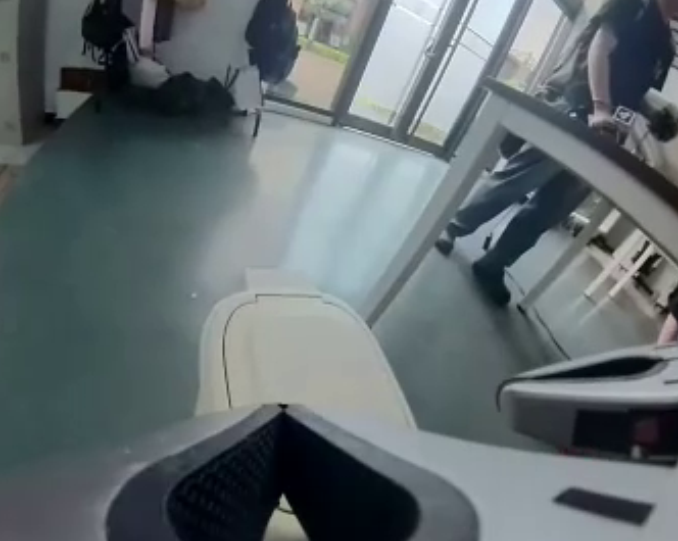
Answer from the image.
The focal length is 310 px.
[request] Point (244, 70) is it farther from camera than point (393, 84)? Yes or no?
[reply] no
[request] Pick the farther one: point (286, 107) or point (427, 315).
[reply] point (286, 107)
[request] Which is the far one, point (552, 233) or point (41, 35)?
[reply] point (552, 233)
